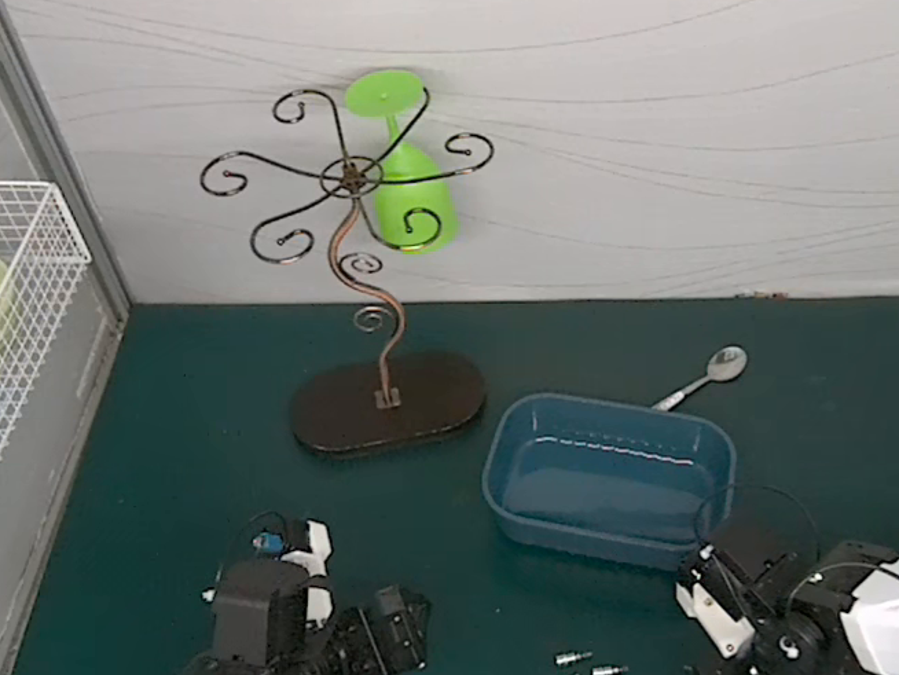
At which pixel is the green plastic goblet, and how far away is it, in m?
(413, 211), 0.846 m
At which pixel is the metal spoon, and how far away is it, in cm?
(727, 362), 116.1 cm
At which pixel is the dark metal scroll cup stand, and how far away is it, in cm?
(349, 417), 109.3 cm
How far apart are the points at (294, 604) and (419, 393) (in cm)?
46.0
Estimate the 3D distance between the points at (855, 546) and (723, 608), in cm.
11.4
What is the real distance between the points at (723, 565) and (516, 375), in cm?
48.1
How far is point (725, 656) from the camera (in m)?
0.810
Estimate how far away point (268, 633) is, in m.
0.677
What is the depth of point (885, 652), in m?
0.614
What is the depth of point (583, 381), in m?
1.153
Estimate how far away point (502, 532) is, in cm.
102.1
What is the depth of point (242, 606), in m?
0.672
